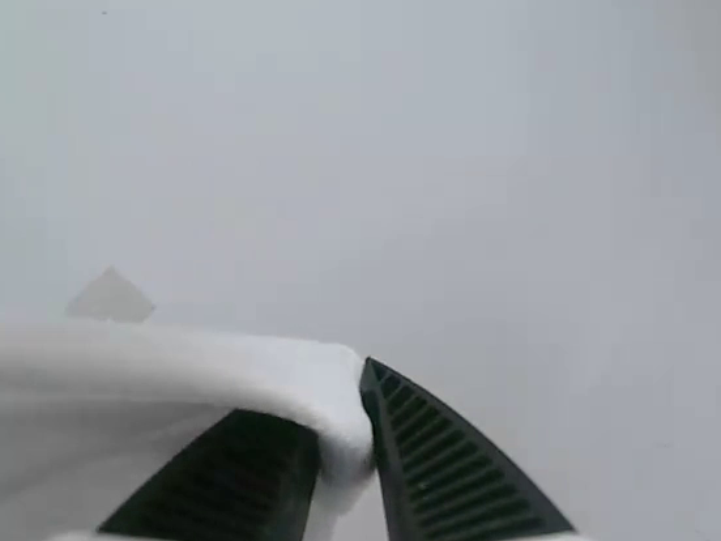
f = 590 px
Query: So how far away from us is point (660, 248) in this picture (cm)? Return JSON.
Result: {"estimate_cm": 36.3}
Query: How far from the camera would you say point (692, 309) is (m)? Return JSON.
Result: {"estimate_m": 0.368}
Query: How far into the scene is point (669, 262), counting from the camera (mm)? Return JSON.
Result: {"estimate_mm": 365}
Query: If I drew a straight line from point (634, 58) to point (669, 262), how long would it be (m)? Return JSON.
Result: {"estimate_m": 0.134}
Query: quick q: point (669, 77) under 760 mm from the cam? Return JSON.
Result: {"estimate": true}
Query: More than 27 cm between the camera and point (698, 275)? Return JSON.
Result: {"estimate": true}
